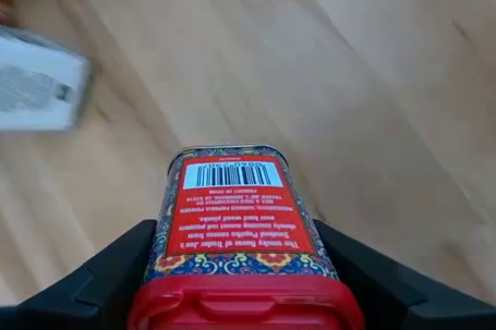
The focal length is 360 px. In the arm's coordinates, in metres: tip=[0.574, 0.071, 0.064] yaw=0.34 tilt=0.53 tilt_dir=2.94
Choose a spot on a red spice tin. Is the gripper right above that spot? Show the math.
Red spice tin: at (237, 207)
Where the gripper would land: (284, 202)
Gap right in the image: about 0.010 m (measured parallel to the ground, though from here the point appears left of the landing spot)
Gap up in the image: about 0.013 m
Image right, in the arm's axes = (cos(yaw), sin(yaw)) = (cos(0.34), sin(0.34)) = (0.943, 0.333)
Image up, in the arm's axes = (-sin(yaw), cos(yaw)) = (-0.333, 0.943)
Move = gap right * image right + gap up * image up = 0.010 * (0.943, 0.333) + 0.013 * (-0.333, 0.943) = (0.005, 0.016) m
Target = tip + move = (0.574, 0.071) + (0.005, 0.016) = (0.579, 0.087) m
Length of the move = sqrt(0.005^2 + 0.016^2) = 0.017 m
Lined up (within 0.02 m)? 0.017 < 0.02, so yes
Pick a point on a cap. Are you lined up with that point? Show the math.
Cap: at (245, 315)
Where the gripper would land: (284, 202)
Gap right in the image: about 0.020 m (measured parallel to the ground, though from here the point appears left of the landing spot)
Gap up in the image: about 0.000 m
Image right, in the arm's axes = (cos(yaw), sin(yaw)) = (cos(0.34), sin(0.34)) = (0.943, 0.333)
Image up, in the arm's axes = (-sin(yaw), cos(yaw)) = (-0.333, 0.943)
Move = gap right * image right + gap up * image up = 0.020 * (0.943, 0.333) + 0.000 * (-0.333, 0.943) = (0.019, 0.007) m
Target = tip + move = (0.574, 0.071) + (0.019, 0.007) = (0.593, 0.078) m
Length of the move = sqrt(0.019^2 + 0.007^2) = 0.02025 m
Lined up (within 0.02 m)? 0.02025 >= 0.02, so no
